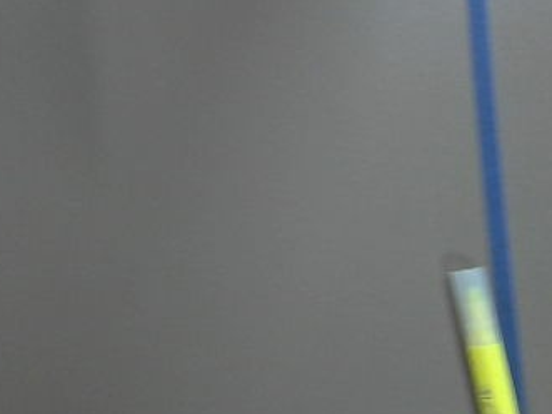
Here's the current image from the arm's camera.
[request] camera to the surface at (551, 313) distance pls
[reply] 38.0 cm
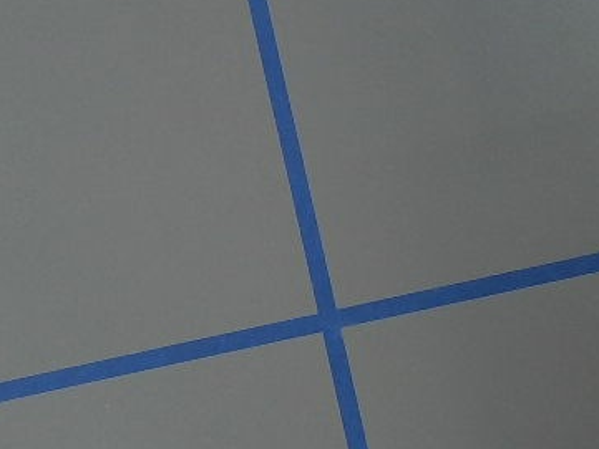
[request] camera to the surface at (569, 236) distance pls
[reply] 42.6 cm
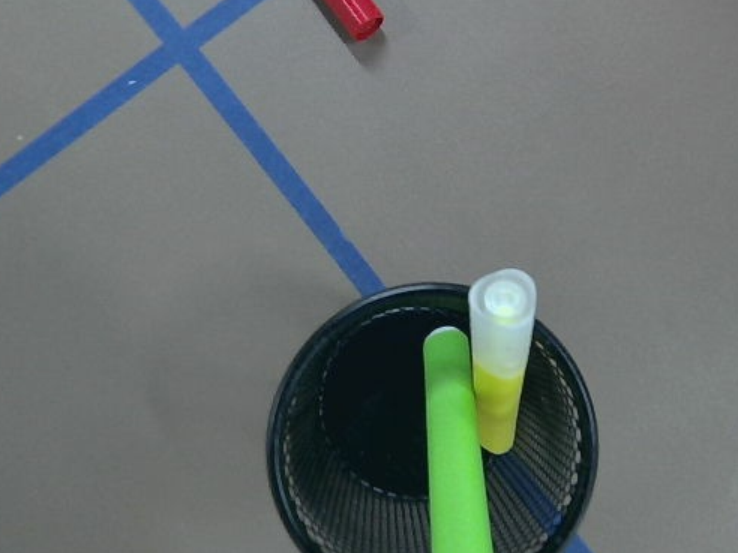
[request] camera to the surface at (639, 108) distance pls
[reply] 28.8 cm
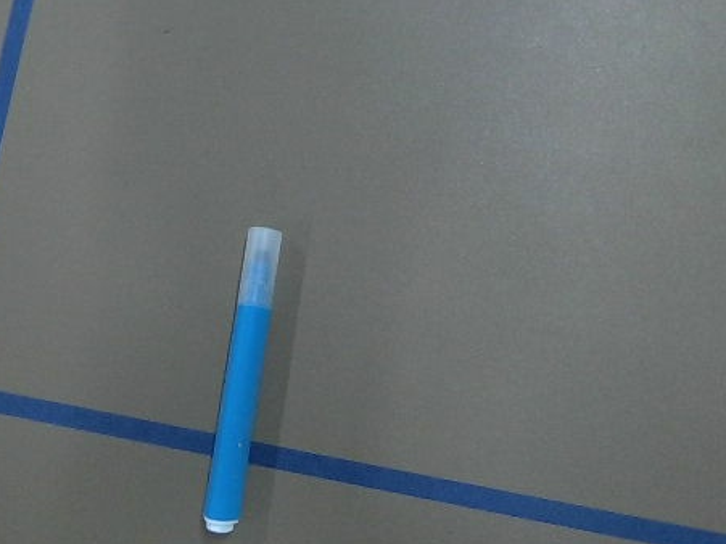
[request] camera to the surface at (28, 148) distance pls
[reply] 35.2 cm
